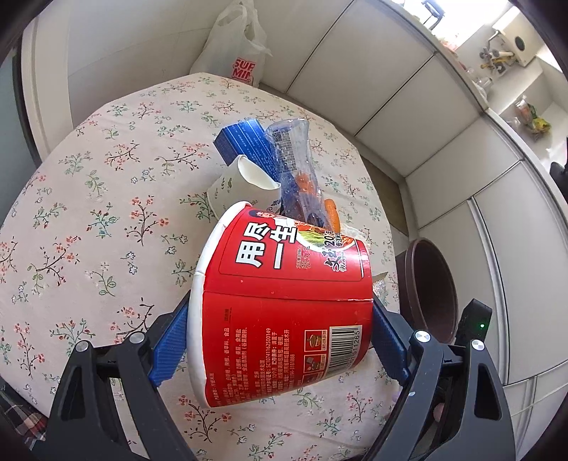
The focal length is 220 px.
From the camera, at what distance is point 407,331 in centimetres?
7.5

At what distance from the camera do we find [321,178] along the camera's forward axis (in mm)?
378

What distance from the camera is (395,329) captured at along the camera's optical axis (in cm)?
7.6

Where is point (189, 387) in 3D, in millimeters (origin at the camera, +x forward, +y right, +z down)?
(157, -85, 144)

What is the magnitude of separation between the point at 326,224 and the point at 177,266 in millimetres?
169

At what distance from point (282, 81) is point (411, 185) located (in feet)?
2.847

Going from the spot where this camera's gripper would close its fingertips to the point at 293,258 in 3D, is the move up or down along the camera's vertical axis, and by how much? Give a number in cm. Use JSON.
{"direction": "up", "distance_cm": 2.4}

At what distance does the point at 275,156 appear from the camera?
0.206 metres

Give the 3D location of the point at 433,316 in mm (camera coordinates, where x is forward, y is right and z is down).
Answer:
(449, 413, 219)

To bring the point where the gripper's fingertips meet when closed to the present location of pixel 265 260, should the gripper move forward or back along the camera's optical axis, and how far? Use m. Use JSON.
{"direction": "back", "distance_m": 0.032}

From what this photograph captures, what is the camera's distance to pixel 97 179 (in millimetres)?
193

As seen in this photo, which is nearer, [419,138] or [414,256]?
[414,256]

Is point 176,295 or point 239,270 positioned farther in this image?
point 176,295

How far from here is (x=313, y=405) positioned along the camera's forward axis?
19.5cm

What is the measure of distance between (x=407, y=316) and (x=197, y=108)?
53.2 centimetres

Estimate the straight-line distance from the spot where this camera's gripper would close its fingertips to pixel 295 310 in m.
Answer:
0.041

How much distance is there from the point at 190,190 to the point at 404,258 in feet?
1.305

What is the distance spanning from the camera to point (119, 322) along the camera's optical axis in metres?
0.152

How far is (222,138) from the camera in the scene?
21.8 cm

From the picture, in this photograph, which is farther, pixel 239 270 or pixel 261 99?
pixel 261 99

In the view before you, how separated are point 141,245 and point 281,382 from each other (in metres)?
0.190

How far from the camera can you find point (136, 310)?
0.166 metres

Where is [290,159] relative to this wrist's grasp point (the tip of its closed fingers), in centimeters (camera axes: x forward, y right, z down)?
(6.9, 1.0, -10.6)

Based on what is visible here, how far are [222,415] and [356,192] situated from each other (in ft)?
1.400

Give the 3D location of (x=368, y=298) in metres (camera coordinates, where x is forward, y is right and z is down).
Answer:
(0.098, 0.043, 0.031)

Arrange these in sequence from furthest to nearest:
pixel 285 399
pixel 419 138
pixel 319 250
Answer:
pixel 419 138 → pixel 285 399 → pixel 319 250

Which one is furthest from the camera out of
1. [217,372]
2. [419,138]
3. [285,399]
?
[419,138]
